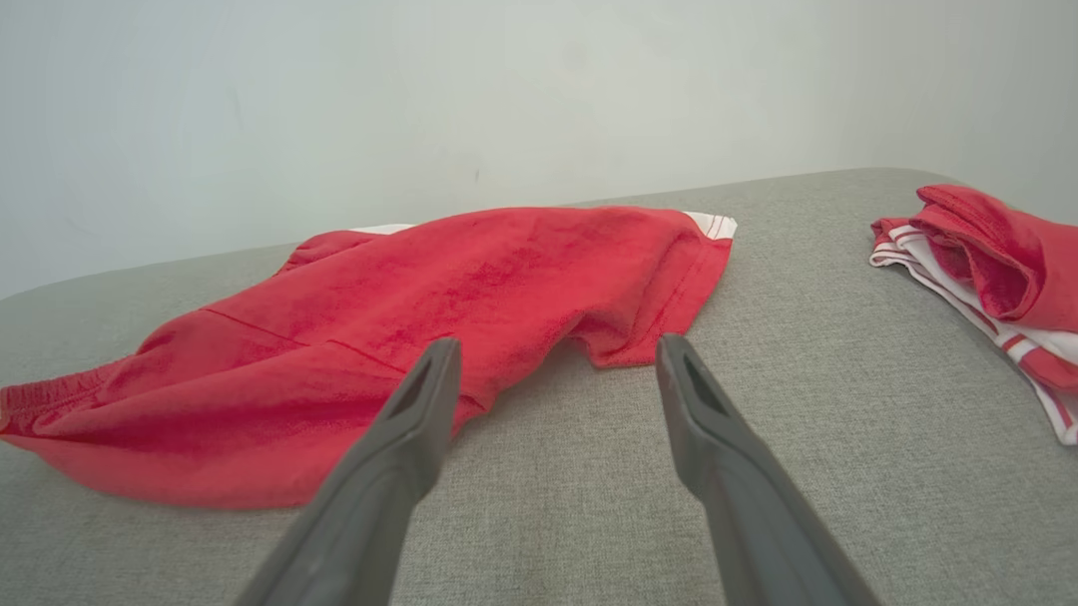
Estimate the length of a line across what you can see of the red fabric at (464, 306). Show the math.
Actual size: about 35.5 cm
Opposite edges: (61, 470), (687, 216)
Apparent size = sqrt((687 - 61)^2 + (470 - 216)^2) = 676 px
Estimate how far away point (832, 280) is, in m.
0.291
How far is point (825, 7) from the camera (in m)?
0.533
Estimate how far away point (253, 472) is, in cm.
21.9
